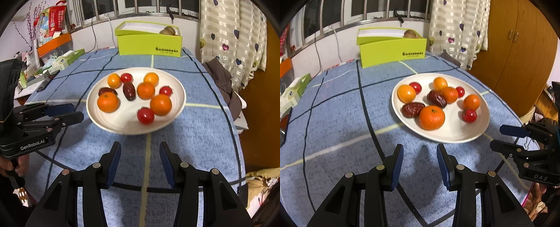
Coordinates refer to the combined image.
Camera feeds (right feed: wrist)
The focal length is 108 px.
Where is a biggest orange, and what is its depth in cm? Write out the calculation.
Position in the image: (431, 117)
Edge pixels: (419, 121), (444, 114)
Size in pixels = sqrt((444 - 419)^2 + (121 - 114)^2) = 26 px
Physical size ≈ 4.0 cm
Depth = focal length * physical size / size in pixels = 108 * 4.0 / 26 = 16.6 cm
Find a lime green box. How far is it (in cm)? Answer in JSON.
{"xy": [391, 50], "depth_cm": 33.8}
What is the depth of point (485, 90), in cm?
27.8
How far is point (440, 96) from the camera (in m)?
0.19
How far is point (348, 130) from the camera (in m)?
0.16
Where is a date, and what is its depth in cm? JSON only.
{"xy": [412, 110], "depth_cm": 17.3}
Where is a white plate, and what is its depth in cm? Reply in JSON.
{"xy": [454, 137], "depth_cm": 16.2}
